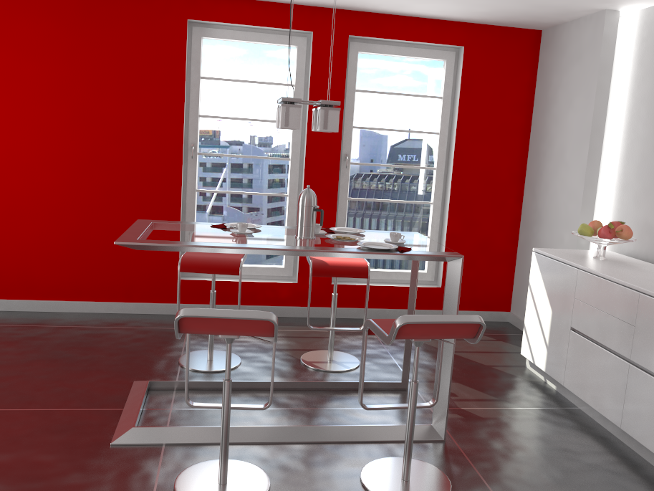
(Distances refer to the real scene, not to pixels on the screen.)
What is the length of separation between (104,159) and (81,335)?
1.40 meters

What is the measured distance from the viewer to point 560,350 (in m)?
4.09

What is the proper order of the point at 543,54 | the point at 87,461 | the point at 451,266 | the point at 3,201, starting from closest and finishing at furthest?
the point at 87,461
the point at 451,266
the point at 3,201
the point at 543,54

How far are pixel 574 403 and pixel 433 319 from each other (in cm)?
195

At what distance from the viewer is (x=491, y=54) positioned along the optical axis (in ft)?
17.8

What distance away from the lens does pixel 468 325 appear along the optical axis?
2.65 m

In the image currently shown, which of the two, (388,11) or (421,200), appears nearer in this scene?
(388,11)

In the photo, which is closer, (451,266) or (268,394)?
(451,266)

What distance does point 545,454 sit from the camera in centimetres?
330

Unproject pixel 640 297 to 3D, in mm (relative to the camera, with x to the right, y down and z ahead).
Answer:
(1645, 271, 3333)

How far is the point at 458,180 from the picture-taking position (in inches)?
219

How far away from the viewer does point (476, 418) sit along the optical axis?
3.69 meters

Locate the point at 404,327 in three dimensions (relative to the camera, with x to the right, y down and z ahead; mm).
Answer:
(315, 332, 2591)

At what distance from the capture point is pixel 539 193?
541 cm

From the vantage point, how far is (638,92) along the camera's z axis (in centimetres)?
447

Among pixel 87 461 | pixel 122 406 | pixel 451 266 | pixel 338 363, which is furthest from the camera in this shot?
pixel 338 363

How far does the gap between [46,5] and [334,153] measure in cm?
249

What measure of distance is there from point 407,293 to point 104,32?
10.8 feet

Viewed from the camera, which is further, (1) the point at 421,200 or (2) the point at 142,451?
(1) the point at 421,200

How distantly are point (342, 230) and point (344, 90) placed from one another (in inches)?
74.3

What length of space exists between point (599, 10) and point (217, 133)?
3.08 meters

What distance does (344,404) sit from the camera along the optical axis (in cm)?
376

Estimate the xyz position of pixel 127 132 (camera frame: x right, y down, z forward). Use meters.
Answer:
(-1.60, -0.90, 5.07)
